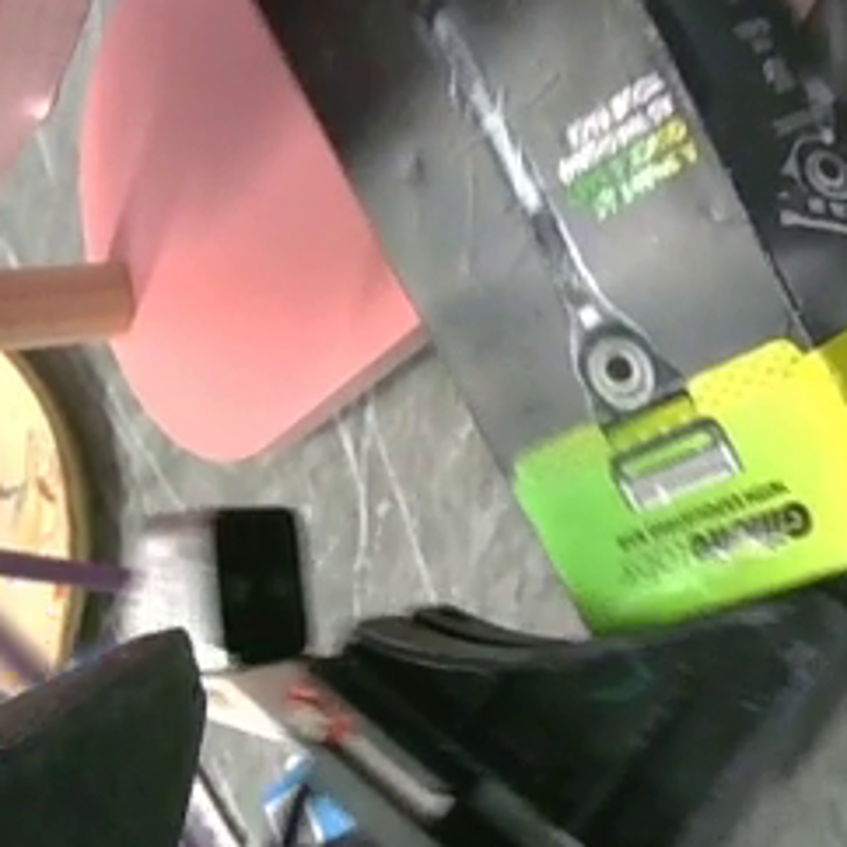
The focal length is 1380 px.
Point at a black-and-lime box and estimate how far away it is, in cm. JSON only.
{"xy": [656, 260], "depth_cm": 27.8}
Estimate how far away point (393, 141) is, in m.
0.31
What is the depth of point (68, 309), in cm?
52.2
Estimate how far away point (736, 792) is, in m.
0.31
